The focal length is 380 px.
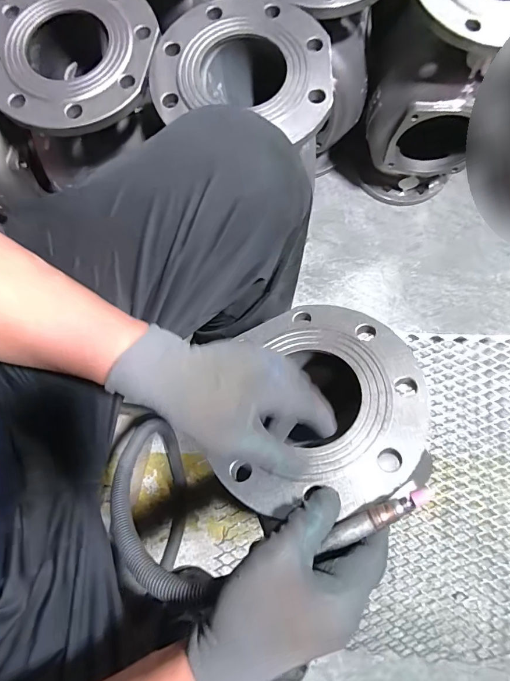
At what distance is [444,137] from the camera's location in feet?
1.994

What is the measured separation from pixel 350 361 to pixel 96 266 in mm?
243

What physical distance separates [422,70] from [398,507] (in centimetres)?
56.0

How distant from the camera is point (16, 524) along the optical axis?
12.49 inches

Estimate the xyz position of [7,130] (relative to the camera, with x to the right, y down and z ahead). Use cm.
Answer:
(-34.9, -29.9, 55.0)

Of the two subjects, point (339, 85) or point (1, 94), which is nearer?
point (1, 94)

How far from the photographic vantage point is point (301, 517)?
286 millimetres

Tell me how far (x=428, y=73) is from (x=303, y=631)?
0.644 metres

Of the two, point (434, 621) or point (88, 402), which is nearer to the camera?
point (88, 402)

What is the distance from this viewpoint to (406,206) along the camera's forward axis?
0.761 metres

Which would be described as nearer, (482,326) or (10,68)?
(10,68)

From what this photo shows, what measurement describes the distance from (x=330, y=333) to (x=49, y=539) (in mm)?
321

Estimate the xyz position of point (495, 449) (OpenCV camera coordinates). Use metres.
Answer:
(0.435, 0.195, 0.669)

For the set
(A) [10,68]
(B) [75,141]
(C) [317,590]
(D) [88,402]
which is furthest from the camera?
(B) [75,141]

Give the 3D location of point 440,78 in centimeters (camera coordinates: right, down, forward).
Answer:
(25.5, -35.8, 50.2)

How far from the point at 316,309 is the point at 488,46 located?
37.9 cm

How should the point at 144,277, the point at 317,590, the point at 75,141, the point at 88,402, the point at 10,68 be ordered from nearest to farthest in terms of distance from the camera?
the point at 317,590, the point at 144,277, the point at 88,402, the point at 10,68, the point at 75,141

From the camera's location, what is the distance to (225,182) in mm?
269

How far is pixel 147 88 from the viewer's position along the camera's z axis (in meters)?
0.446

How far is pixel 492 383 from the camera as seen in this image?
672 millimetres

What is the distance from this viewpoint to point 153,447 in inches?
28.92

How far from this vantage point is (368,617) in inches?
26.55

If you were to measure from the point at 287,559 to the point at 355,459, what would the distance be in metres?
0.098
